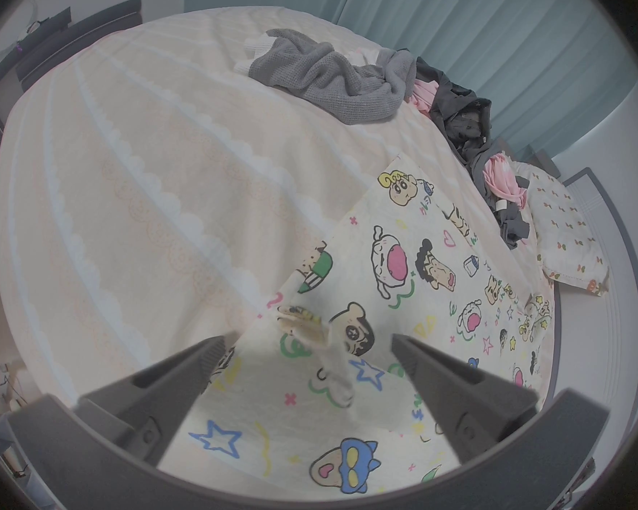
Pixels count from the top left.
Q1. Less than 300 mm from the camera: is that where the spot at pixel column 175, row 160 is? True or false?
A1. True.

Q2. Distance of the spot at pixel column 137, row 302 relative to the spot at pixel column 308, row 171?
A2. About 159 mm.

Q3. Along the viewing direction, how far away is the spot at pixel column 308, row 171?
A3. About 150 mm.

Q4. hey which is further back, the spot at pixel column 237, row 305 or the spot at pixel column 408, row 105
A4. The spot at pixel column 408, row 105.

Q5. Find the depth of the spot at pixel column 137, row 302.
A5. About 84 mm.

